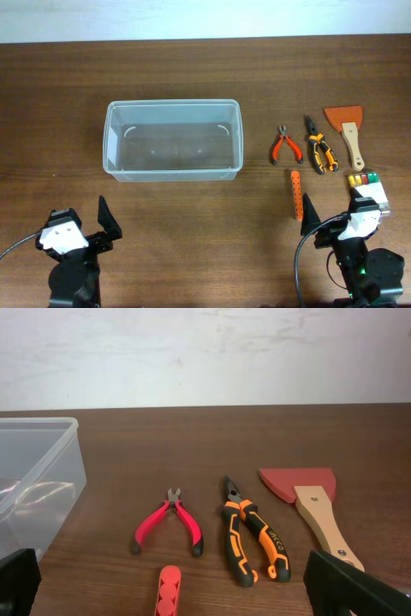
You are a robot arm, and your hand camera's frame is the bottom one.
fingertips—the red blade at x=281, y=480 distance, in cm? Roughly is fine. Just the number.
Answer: 31
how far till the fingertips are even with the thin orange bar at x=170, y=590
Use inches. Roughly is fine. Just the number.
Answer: 4
